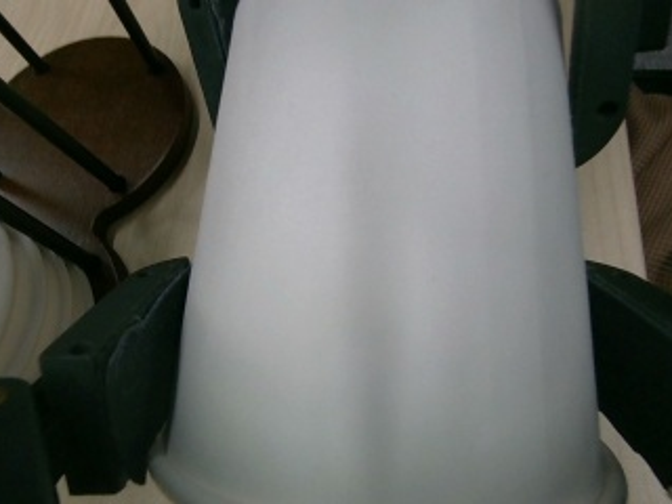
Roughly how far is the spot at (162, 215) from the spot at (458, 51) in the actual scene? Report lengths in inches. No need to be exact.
I'd say 7 inches.
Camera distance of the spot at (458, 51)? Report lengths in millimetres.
That's 61 millimetres.
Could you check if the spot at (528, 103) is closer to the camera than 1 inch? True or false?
False
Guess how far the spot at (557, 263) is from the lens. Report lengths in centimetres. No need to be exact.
The spot at (557, 263) sits about 6 centimetres away.
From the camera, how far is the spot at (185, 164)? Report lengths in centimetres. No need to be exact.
About 21 centimetres from the camera.
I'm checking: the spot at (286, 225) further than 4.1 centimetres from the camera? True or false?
True
